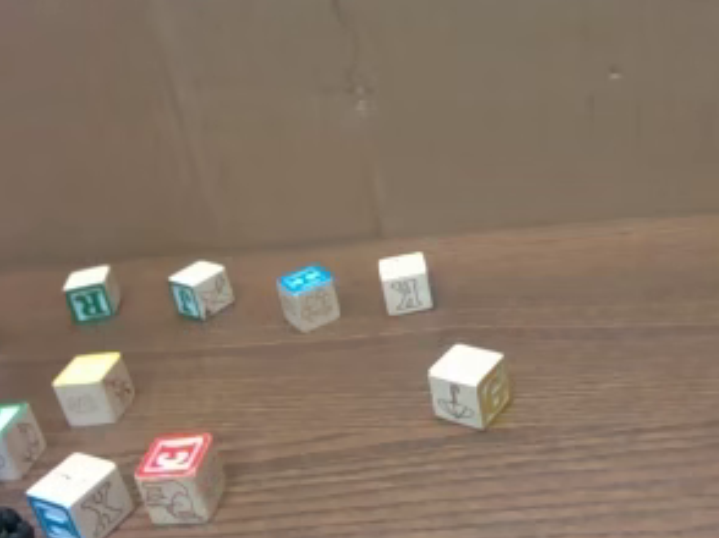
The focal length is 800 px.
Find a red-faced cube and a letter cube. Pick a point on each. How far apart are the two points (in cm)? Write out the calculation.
Red-faced cube: at (182, 470), depth ≈ 36.6 cm
Letter cube: at (79, 497), depth ≈ 36.0 cm
Offset across the image ≈ 4.7 cm
Depth offset = 36.6 − 36.0 = 0.6 cm
Straight-line distance = √(offset across the image² + depth offset²) = √(4.7² + 0.6²) = 4.7 cm
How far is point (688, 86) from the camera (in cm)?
56.7
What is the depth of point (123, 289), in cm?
63.6
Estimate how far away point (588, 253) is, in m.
0.570
